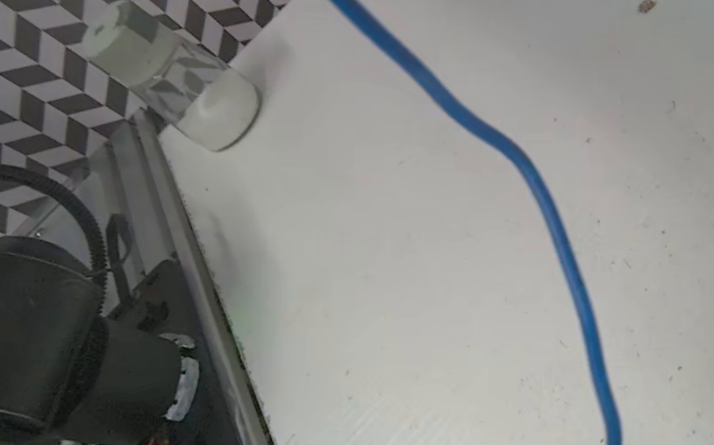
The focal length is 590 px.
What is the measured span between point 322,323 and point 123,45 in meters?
0.24

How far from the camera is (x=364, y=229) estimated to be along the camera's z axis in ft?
1.36

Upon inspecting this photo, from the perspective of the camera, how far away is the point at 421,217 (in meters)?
0.39

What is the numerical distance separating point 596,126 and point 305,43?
312 mm

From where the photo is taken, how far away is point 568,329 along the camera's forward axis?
29.0cm

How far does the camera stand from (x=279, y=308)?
1.412 ft

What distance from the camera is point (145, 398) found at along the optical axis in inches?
15.04

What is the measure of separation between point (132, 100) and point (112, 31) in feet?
0.65

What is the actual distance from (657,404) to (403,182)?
0.22 m

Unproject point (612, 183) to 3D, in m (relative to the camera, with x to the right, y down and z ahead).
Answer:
(0.144, -0.019, 0.305)

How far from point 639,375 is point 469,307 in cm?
10.5

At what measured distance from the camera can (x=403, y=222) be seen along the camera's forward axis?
0.40 m

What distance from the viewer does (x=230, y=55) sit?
664 millimetres

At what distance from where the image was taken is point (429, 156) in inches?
15.94

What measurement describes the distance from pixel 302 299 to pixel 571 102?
0.22m

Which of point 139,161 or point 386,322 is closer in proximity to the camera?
point 386,322

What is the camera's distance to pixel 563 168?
331 millimetres

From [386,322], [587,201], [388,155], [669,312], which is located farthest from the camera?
[388,155]

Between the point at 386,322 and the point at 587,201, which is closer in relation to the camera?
the point at 587,201

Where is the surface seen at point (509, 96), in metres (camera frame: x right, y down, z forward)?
(0.105, -0.080, 0.381)

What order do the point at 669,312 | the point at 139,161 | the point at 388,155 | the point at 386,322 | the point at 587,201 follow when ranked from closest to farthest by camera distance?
the point at 669,312, the point at 587,201, the point at 386,322, the point at 388,155, the point at 139,161

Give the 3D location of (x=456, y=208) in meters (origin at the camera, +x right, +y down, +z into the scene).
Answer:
(0.067, -0.008, 0.373)

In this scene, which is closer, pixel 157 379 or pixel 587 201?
pixel 587 201
